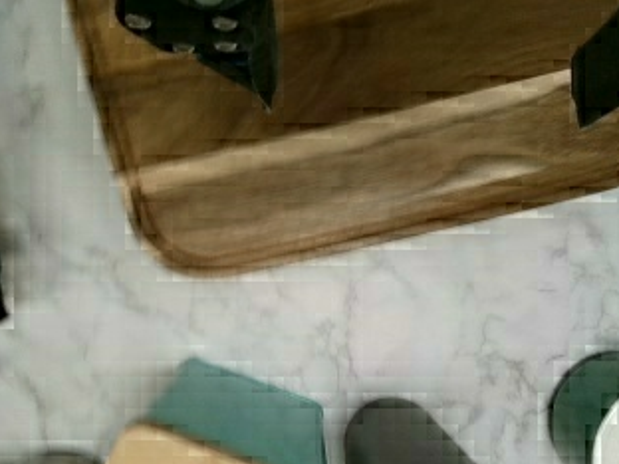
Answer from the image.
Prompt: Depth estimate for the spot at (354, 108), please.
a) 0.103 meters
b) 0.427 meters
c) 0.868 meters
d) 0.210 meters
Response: b)

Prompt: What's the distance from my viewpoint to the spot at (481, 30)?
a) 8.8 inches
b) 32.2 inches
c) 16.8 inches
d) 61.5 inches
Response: c)

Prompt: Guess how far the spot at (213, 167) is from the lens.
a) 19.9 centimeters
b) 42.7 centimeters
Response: b)

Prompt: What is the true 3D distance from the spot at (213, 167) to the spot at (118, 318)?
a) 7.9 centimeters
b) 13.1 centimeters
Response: b)

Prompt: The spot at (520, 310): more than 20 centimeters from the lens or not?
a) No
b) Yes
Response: b)

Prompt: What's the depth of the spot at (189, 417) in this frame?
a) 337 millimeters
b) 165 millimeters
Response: a)

